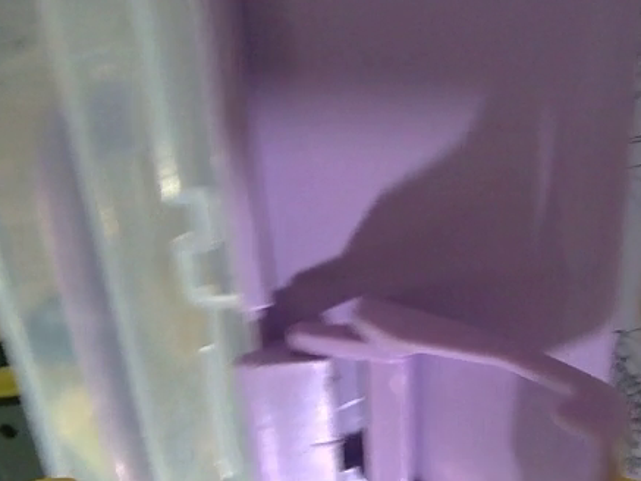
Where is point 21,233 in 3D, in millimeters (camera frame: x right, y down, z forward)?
(-57, -1, 109)

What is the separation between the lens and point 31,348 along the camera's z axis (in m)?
0.115

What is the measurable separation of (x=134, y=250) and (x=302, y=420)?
0.147 feet

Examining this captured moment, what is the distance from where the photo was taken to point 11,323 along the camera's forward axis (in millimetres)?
113

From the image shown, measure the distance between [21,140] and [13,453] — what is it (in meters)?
0.126

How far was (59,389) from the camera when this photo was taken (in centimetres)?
11.8

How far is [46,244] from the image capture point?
0.360 feet

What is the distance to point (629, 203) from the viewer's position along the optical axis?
6.04 inches

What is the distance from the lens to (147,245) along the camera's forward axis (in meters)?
0.105

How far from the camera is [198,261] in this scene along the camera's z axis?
10.2 cm

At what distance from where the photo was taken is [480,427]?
3.13 inches

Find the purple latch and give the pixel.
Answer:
[310, 426]

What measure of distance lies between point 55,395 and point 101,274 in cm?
3.1

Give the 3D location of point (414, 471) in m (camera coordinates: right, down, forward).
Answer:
(0.015, 0.037, 0.090)

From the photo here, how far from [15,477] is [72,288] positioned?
0.387ft
